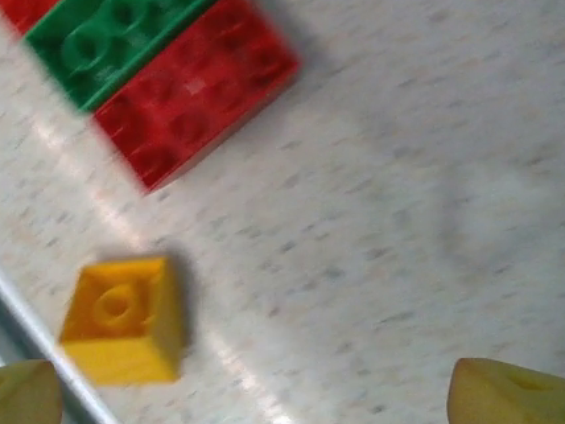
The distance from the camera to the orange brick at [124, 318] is 16.1 centimetres.
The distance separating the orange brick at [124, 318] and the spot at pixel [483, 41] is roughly 14.3 centimetres.
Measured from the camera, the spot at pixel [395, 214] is 17.2 centimetres away.
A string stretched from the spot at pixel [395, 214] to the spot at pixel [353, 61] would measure 5.2 centimetres.
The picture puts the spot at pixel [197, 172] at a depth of 17.8 centimetres.
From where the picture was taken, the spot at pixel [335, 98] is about 17.1 centimetres away.
